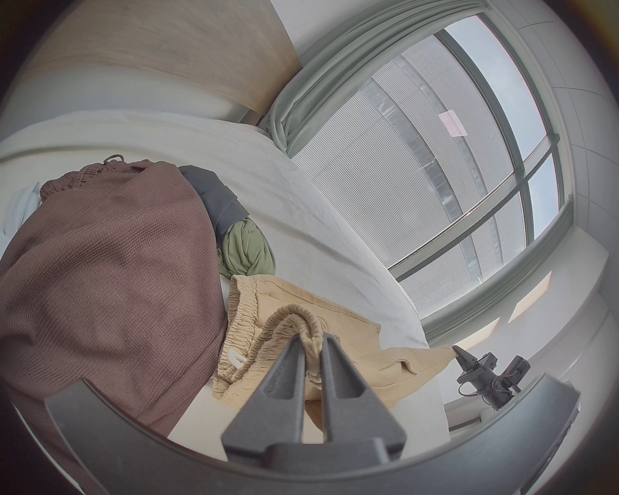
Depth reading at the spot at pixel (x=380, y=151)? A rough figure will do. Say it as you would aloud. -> one hundred one centimetres
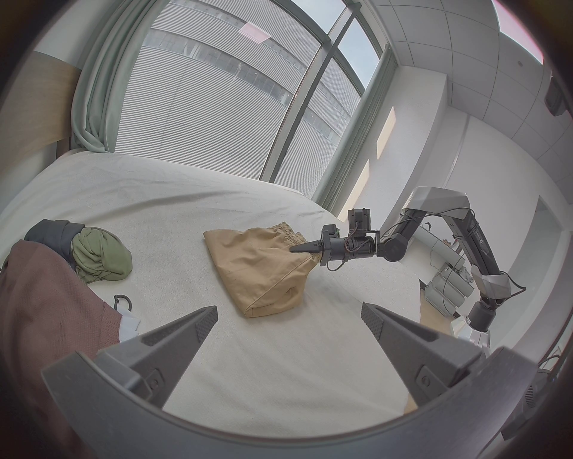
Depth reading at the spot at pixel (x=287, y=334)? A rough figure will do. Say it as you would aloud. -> twenty-five centimetres
